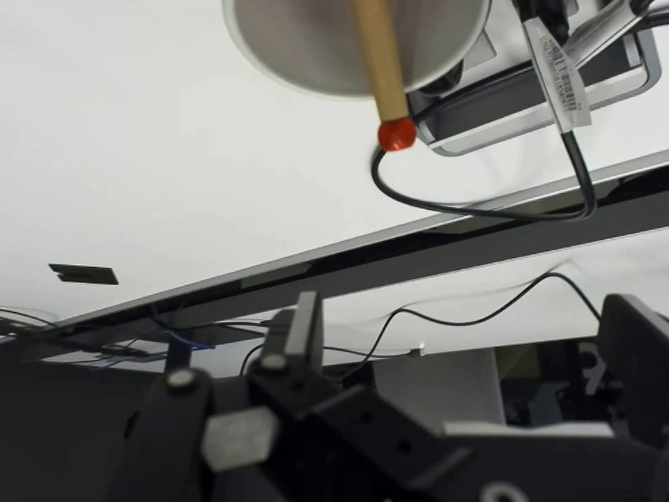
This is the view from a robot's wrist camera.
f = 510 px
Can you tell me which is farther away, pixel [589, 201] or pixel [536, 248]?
pixel [536, 248]
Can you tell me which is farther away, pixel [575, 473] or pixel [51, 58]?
pixel [51, 58]
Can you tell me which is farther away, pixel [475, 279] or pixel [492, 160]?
pixel [475, 279]
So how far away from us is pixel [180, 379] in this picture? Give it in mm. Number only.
104
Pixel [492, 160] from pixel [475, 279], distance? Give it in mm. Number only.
323
